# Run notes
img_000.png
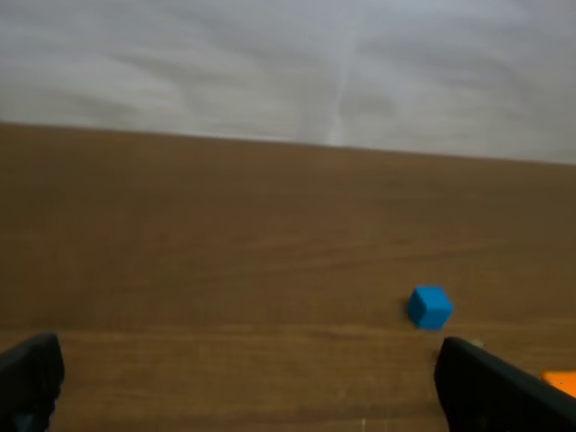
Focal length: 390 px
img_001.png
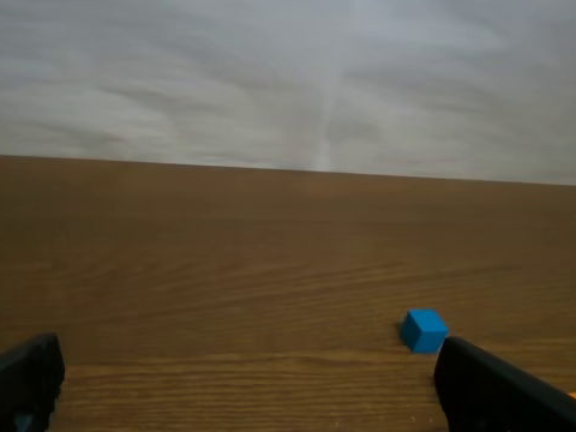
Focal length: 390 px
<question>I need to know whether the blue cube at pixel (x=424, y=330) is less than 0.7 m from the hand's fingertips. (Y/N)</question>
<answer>Y.</answer>
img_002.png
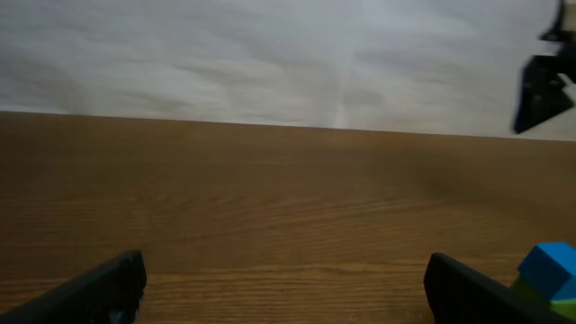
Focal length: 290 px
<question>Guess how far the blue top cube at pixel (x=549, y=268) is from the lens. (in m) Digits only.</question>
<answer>0.215</answer>
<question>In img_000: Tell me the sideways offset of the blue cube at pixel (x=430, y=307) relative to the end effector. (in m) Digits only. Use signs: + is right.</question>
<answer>+0.149</answer>
